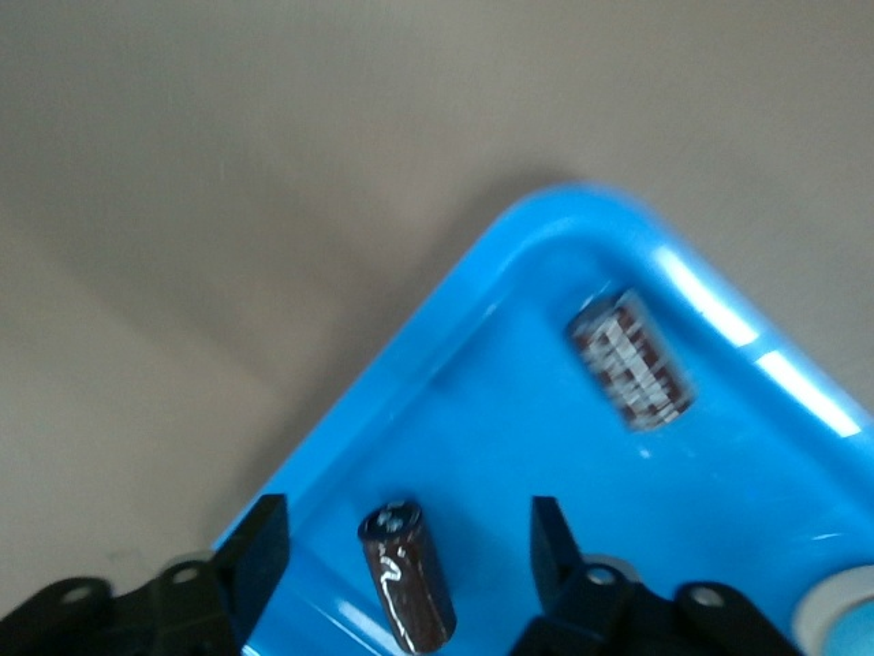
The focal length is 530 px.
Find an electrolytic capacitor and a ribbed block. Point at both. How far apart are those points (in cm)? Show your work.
Electrolytic capacitor: pixel (407, 576), depth: about 22.8 cm
Ribbed block: pixel (631, 358), depth: about 18.7 cm
Offset in the image plane: about 12.6 cm
Depth offset = 22.8 - 18.7 = 4.1 cm
Straight-line distance = sqrt(offset in the image plane^2 + depth offset^2) = sqrt(12.6^2 + 4.1^2) = 13.3 cm
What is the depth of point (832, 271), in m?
0.198
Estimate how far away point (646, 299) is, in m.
0.195
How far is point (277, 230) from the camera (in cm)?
21.9
